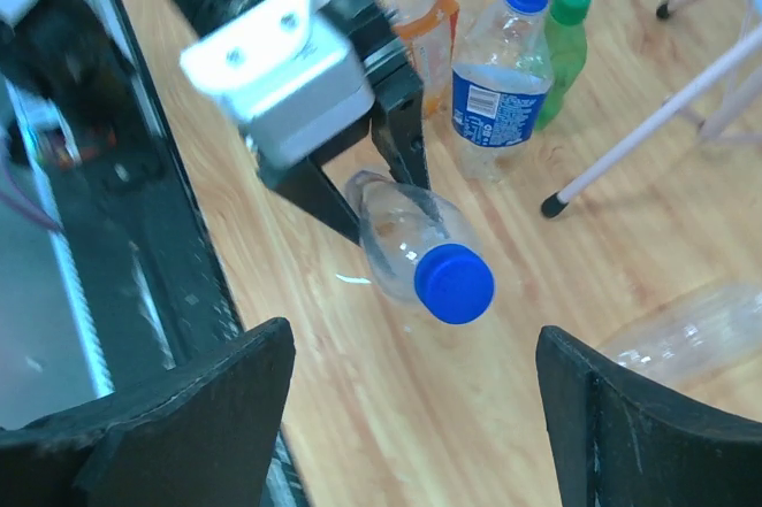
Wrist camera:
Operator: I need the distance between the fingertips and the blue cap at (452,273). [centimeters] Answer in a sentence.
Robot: The blue cap at (452,273) is 5.0 cm away.
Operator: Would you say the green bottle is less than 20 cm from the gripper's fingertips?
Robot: no
